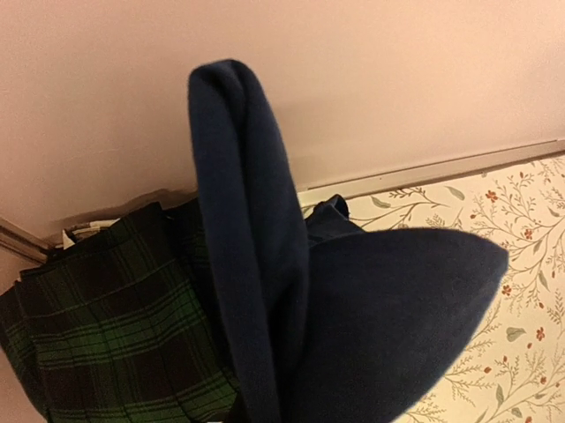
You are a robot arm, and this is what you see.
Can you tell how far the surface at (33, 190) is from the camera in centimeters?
25.0 cm
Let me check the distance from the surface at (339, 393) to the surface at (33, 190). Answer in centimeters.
33.9 cm
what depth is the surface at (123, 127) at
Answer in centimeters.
21.6 cm
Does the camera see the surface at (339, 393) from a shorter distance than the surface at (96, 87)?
yes
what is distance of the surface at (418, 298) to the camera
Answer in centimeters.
11.0 cm
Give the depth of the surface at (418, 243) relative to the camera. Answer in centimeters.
12.3 cm
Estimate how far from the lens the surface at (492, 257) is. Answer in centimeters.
12.6 cm
